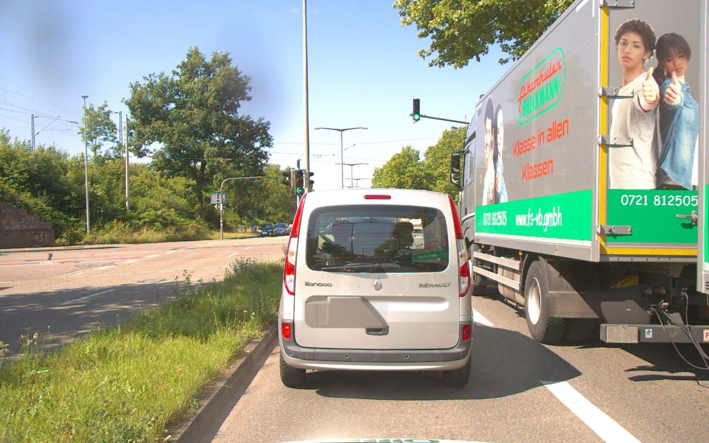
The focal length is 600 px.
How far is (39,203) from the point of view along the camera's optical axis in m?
41.2

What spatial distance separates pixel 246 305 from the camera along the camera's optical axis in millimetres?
8899

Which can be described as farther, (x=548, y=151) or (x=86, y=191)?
(x=86, y=191)

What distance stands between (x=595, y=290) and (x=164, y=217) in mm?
47376

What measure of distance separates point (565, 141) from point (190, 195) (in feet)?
226

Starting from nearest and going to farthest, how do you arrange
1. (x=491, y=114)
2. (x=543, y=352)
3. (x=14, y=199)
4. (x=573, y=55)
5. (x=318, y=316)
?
(x=318, y=316) → (x=573, y=55) → (x=543, y=352) → (x=491, y=114) → (x=14, y=199)

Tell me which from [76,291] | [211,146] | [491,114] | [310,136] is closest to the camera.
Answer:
[491,114]

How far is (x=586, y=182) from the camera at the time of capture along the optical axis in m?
5.63

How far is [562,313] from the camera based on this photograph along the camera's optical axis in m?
6.97

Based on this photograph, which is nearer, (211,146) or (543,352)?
(543,352)

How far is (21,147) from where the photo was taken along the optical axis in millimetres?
44985

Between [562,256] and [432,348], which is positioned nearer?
[432,348]

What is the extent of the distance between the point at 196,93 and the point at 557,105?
67.1 metres

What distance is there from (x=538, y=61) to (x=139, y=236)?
141ft

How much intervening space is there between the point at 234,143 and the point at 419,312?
71.0 meters

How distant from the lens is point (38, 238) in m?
40.6

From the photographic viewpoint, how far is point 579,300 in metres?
6.98

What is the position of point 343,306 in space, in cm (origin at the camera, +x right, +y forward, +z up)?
(-14, 505, -72)

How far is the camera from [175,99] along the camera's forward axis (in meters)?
72.8

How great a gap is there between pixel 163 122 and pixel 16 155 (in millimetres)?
26324

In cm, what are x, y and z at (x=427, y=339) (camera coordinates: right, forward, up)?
(56, 495, -96)

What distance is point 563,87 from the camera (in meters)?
6.79

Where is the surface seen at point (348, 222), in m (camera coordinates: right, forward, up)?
(-0.13, 6.74, -0.05)
